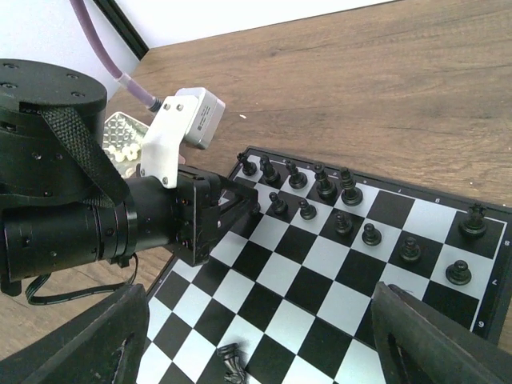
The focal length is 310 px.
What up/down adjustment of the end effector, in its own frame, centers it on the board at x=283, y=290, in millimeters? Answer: The up/down move of the end effector in its own frame that lines it up with the board at x=283, y=290 is 120 millimeters down.
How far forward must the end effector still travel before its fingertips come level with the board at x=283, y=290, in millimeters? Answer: Around 138 millimeters forward.
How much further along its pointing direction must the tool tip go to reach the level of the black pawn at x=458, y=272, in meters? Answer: It's 0.100 meters.
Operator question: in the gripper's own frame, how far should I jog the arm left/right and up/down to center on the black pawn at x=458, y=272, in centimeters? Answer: It's 13.8 centimeters right and 6.9 centimeters down in the gripper's frame.
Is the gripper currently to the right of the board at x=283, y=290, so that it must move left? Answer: no
